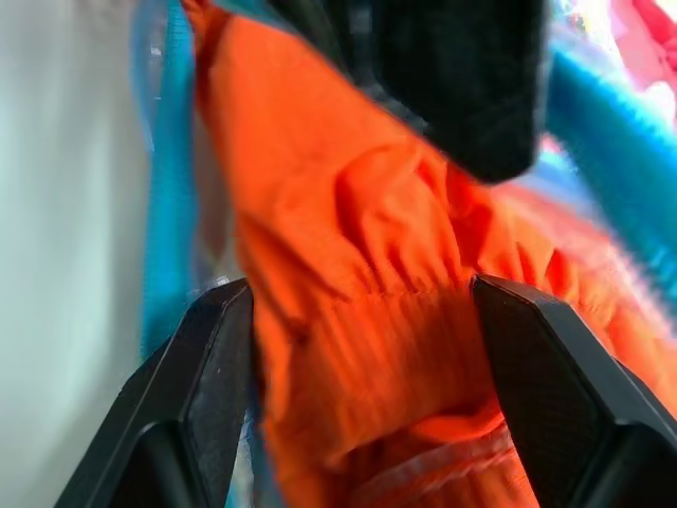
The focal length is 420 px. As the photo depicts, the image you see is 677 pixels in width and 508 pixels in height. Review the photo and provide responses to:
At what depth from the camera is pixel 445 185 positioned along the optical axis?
11.2 centimetres

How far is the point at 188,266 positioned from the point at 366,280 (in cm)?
4.1

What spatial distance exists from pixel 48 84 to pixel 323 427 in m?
0.13

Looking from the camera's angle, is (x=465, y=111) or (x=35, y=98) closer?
(x=465, y=111)

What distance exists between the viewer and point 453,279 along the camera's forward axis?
0.10 metres

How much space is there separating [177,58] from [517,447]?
11.9 cm

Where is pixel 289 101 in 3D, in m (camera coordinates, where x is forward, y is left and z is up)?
(0.103, 0.011, 0.038)

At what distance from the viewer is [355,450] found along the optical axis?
8.4 cm

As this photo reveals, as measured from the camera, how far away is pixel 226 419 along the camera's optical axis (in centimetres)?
7.3

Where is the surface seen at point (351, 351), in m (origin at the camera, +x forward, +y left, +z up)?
(0.086, -0.004, -0.020)

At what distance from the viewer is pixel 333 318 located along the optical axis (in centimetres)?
8.9

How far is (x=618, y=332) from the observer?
116mm

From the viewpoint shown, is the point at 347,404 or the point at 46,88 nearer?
the point at 347,404

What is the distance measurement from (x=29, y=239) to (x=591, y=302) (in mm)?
150

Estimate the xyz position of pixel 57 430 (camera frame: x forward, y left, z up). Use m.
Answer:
(0.089, 0.059, -0.038)

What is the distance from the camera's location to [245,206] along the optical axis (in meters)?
0.09

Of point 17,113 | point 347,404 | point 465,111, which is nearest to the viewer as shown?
point 465,111

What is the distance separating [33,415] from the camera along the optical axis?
0.290ft

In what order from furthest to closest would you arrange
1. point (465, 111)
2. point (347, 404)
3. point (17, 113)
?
1. point (17, 113)
2. point (347, 404)
3. point (465, 111)

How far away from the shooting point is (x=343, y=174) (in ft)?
0.33

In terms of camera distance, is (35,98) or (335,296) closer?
(335,296)

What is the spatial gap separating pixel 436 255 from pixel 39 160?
0.11m

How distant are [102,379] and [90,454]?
43 millimetres
